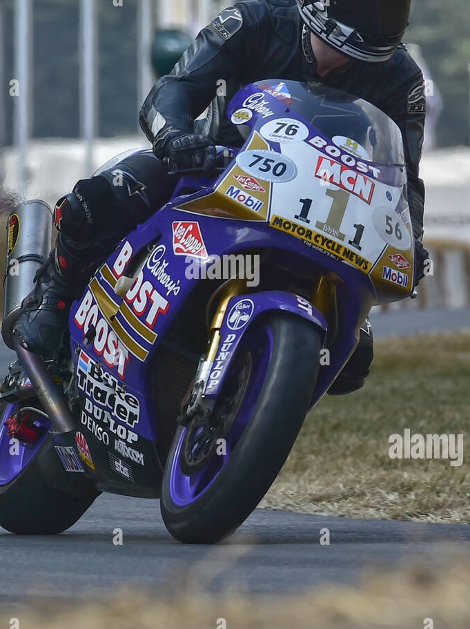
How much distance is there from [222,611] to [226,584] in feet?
2.32

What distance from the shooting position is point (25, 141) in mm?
24526

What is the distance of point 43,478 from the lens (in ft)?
18.5

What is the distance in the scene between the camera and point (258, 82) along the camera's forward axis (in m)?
5.17

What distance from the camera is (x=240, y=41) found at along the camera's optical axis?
535 centimetres

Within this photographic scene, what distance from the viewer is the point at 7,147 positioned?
68.6 m

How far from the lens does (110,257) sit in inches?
207

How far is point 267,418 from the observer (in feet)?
15.1

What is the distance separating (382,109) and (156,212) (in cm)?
78

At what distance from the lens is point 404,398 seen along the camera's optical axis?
10.1 metres

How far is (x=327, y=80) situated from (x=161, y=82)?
0.49 m

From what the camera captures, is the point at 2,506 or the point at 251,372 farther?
the point at 2,506

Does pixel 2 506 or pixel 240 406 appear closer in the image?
pixel 240 406

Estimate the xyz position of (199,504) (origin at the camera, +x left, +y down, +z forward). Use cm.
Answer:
(9, 49, 475)

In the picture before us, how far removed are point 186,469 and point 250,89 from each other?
111 cm

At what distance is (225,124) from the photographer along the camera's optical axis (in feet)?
17.3

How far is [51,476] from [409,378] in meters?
6.31

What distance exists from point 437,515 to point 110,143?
129 feet

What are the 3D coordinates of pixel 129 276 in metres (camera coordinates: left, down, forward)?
(0.30, -0.11, 5.14)

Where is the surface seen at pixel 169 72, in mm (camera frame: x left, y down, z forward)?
(194, -715, 5392)

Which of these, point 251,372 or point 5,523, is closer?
point 251,372
